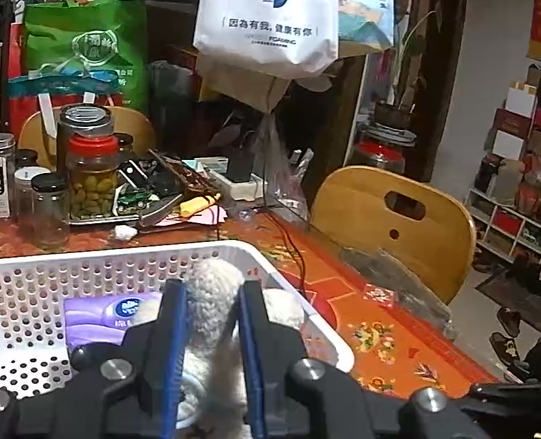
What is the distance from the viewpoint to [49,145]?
0.918 m

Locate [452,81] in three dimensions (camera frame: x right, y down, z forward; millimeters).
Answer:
(1551, -1100, 2956)

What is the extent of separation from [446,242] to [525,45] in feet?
8.674

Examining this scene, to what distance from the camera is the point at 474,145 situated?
2.905 metres

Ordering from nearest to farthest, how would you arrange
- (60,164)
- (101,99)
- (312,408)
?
(312,408) → (60,164) → (101,99)

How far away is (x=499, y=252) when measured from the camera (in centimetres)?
254.2

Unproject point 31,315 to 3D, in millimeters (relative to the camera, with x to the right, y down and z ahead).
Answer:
(-236, 103, 343)

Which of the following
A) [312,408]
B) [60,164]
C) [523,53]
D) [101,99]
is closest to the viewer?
[312,408]

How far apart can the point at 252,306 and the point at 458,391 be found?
453 mm

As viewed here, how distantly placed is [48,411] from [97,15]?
1123 millimetres

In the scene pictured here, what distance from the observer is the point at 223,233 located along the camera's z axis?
0.702m

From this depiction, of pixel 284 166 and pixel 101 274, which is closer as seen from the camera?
pixel 101 274

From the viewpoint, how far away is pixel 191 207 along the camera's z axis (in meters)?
0.691

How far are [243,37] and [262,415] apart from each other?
0.796 m

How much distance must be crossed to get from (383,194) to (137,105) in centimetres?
73.8

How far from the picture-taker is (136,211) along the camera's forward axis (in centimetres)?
65.2

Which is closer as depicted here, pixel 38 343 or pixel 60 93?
pixel 38 343

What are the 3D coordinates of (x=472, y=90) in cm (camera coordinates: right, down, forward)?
(167.9, -99.4, 284.6)

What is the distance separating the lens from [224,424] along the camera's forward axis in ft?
0.377

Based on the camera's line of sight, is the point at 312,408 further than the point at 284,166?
No

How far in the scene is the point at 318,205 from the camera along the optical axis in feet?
3.065

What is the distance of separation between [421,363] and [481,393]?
13.29 inches

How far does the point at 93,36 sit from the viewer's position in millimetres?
941
